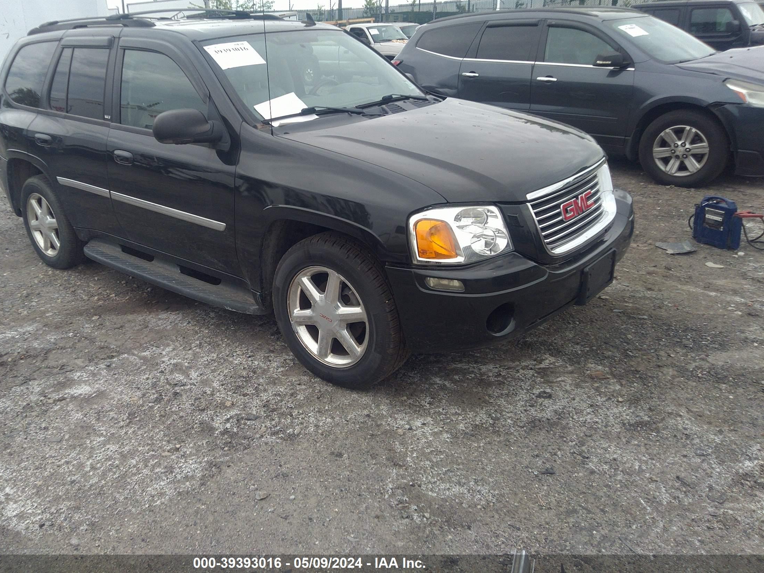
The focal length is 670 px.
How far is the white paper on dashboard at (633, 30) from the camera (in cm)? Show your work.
Opposite edges: (617, 26), (648, 34)
Physical span ≈ 34.0 cm
Span in the image = √((648 − 617)² + (34 − 26)²) = 32 px
Distance = focal length × physical span / span in the image = 670 × 34.0 / 32 = 711.9 cm
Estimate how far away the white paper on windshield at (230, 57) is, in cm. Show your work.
Opposite edges: (203, 47), (265, 63)
Physical span ≈ 37.4 cm
Span in the image = √((265 − 203)² + (63 − 47)²) = 64 px
Distance = focal length × physical span / span in the image = 670 × 37.4 / 64 = 391.5 cm
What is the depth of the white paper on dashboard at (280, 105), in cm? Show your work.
Opposite edges: (254, 108), (306, 105)
Physical span ≈ 29.7 cm
Span in the image = √((306 − 254)² + (108 − 105)²) = 52 px
Distance = focal length × physical span / span in the image = 670 × 29.7 / 52 = 382.7 cm
